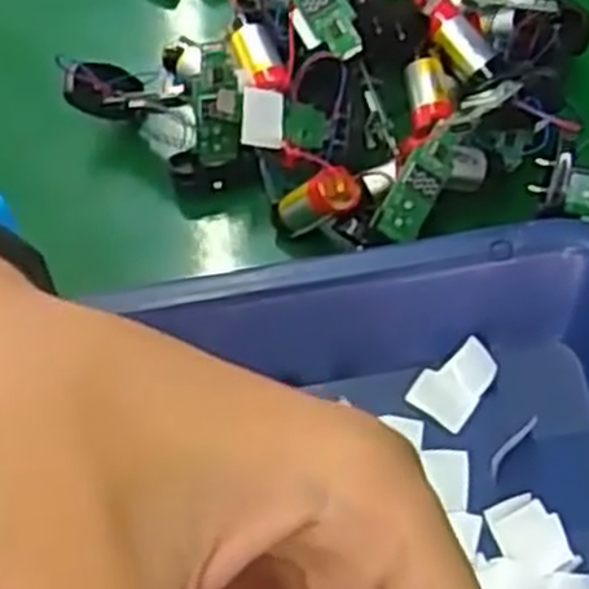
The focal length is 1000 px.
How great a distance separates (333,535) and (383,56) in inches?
9.28

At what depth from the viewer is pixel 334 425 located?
6.84 inches

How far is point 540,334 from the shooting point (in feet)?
1.063

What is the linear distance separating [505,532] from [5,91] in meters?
0.269

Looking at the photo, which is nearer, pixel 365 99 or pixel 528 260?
pixel 528 260

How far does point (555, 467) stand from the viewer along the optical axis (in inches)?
12.46

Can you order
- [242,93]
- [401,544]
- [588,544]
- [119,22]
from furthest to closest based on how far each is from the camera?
[119,22], [242,93], [588,544], [401,544]

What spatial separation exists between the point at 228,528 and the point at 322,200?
0.178 meters

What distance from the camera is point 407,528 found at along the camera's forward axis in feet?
0.536

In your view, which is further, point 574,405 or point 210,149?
point 210,149

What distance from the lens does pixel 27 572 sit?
0.157 meters

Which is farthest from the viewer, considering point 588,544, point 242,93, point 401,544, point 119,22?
point 119,22

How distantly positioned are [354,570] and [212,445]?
31 millimetres

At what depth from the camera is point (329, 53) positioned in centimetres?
34.8

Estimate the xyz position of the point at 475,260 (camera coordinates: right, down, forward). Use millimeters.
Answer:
(58, -11, 317)

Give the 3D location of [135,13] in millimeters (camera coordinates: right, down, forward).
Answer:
(-69, -121, 432)

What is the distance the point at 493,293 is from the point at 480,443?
0.048 m

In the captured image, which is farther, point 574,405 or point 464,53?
point 464,53

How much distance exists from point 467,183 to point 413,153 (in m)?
0.025

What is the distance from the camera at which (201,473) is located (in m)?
0.168

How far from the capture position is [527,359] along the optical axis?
1.069 ft

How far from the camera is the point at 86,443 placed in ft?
0.551

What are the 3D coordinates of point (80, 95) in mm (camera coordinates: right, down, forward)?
(-78, -73, 370)
